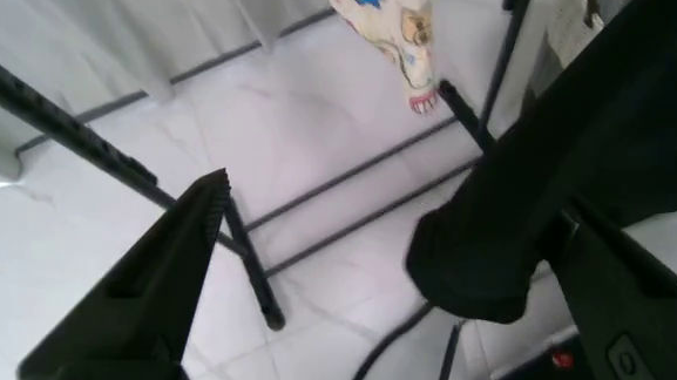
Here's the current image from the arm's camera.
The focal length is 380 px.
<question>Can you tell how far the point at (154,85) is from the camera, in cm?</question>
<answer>120.9 cm</answer>
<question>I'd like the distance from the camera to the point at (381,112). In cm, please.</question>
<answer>114.1 cm</answer>
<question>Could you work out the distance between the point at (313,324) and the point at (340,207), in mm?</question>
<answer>310 mm</answer>
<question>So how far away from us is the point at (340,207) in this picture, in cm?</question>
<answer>103.8 cm</answer>
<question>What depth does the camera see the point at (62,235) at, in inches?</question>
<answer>44.0 in</answer>
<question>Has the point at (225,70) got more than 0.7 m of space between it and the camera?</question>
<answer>Yes</answer>
